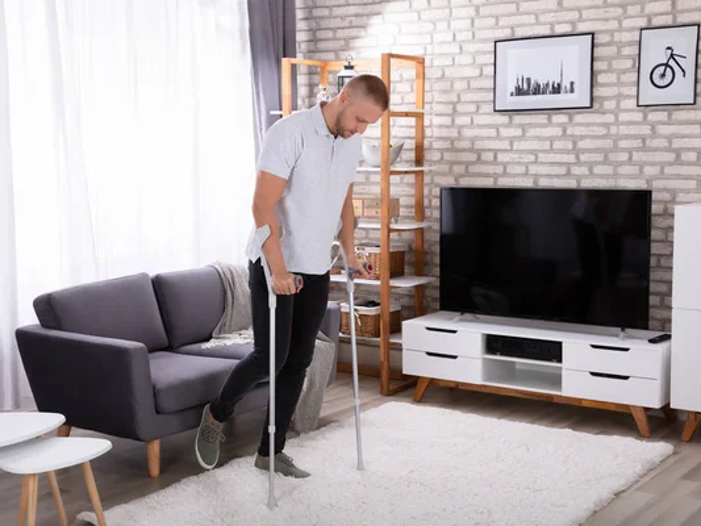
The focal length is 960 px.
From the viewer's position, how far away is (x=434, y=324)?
17.0 ft

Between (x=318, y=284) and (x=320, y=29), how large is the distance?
9.80ft

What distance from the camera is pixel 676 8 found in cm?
478

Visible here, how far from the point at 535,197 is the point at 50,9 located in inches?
102

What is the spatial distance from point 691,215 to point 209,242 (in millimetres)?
2773

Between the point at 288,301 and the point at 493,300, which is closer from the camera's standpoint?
the point at 288,301

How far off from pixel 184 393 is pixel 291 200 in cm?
102

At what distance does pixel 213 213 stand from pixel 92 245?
3.25ft

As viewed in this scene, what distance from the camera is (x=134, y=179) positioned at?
5195mm

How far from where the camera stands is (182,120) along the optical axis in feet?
18.0

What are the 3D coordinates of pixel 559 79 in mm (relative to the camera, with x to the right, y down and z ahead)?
(1122, -984, 5154)

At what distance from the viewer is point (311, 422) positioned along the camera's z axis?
4487mm

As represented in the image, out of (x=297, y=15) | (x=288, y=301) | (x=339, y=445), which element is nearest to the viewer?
(x=288, y=301)

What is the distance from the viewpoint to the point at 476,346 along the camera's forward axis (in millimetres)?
5019

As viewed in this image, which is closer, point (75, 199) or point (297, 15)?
point (75, 199)

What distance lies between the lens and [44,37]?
4707 mm

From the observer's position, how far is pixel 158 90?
5.33 meters

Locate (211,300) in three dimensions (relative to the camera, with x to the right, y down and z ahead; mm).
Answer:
(-709, 191, 4912)

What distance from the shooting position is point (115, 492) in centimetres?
372

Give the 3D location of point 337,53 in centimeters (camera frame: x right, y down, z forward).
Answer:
(-8, -132, 609)

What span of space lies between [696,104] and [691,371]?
52.7 inches

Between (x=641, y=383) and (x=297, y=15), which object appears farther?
(x=297, y=15)

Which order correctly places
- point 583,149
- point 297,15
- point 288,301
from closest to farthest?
point 288,301 → point 583,149 → point 297,15
